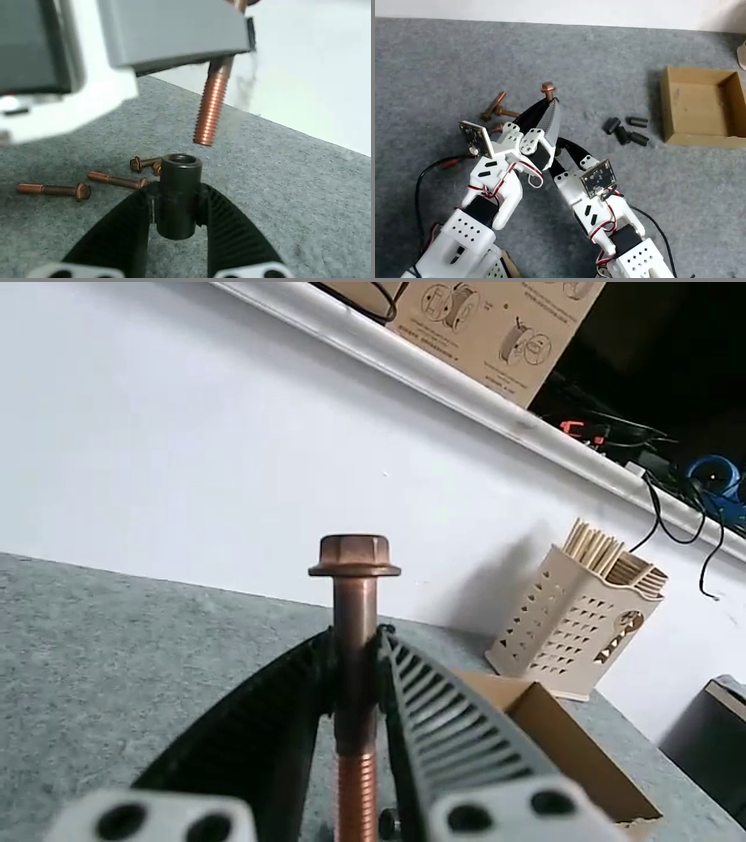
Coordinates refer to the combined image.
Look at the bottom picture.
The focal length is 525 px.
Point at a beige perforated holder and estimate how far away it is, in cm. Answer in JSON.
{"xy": [576, 622], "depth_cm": 59.3}
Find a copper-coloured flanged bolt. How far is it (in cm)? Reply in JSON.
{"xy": [354, 631], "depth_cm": 11.5}
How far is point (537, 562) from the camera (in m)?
0.68
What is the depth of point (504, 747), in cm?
8.3
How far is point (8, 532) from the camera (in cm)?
39.1
